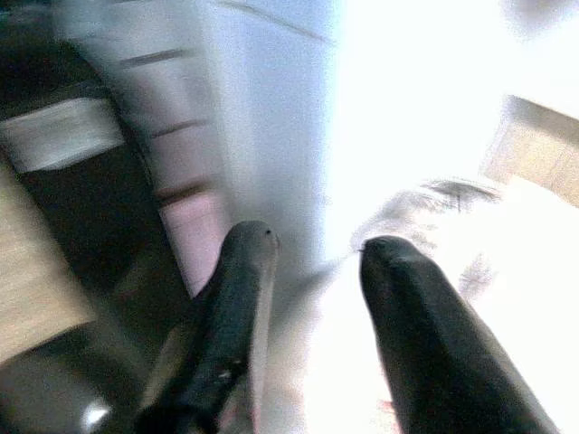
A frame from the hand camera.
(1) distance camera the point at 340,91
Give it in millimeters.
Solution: Around 205 millimeters.
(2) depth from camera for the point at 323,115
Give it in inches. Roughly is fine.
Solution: Roughly 8 inches from the viewpoint.
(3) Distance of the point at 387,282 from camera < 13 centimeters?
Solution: yes
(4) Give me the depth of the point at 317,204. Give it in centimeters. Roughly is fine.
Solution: Estimated at 26 centimeters.
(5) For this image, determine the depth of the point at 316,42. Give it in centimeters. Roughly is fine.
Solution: 18 centimeters from the camera.
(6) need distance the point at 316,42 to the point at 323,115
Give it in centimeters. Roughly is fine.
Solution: That's roughly 4 centimeters.
